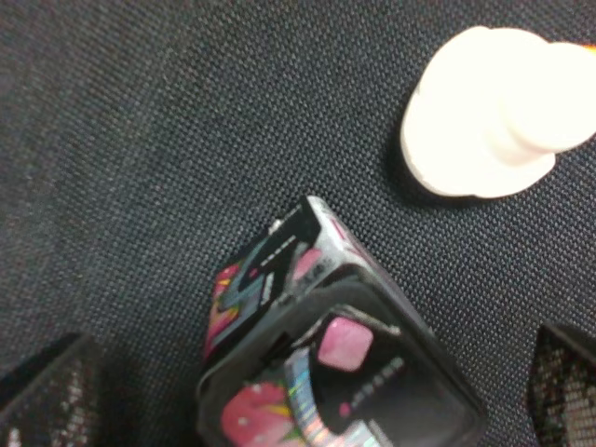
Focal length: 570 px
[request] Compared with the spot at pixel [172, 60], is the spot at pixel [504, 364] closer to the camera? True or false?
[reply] False
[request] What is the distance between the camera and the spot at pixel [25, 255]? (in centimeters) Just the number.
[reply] 16.8
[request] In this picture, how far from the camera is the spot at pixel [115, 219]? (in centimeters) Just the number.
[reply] 16.7
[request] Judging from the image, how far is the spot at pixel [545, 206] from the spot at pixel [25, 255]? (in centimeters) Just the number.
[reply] 15.8
